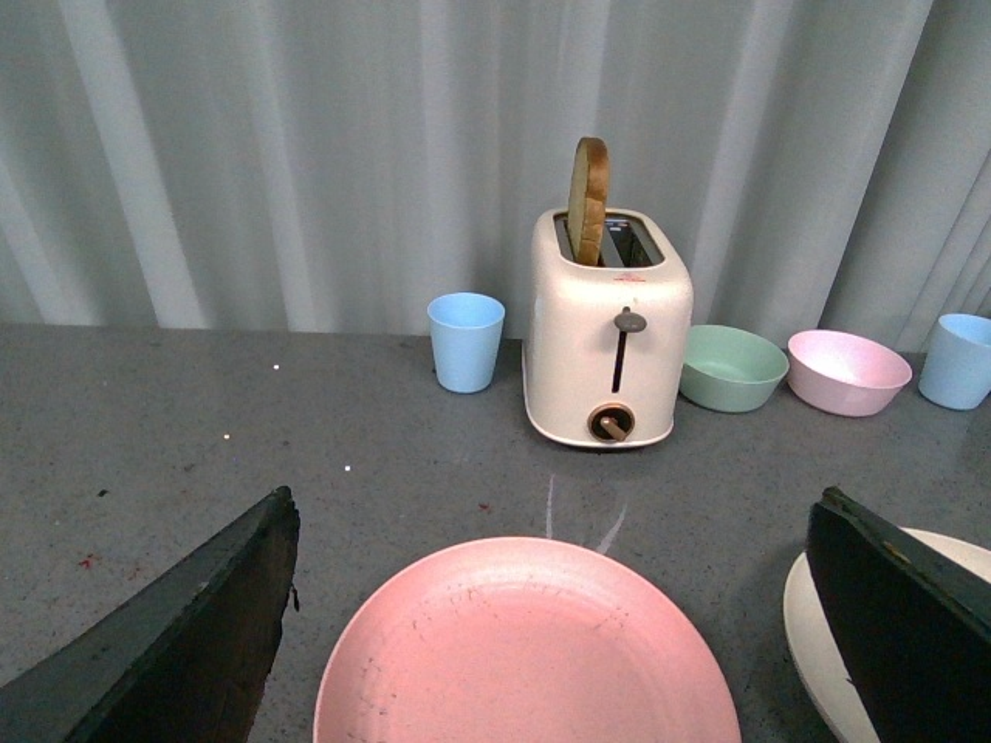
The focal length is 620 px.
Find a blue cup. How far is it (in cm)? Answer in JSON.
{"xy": [476, 352], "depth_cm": 60.5}
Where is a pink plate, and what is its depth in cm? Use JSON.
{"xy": [507, 638], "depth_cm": 39.6}
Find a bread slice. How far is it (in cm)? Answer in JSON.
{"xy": [590, 177], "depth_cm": 51.2}
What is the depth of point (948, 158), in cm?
59.9
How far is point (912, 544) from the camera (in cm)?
8.3
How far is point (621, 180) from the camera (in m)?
0.674
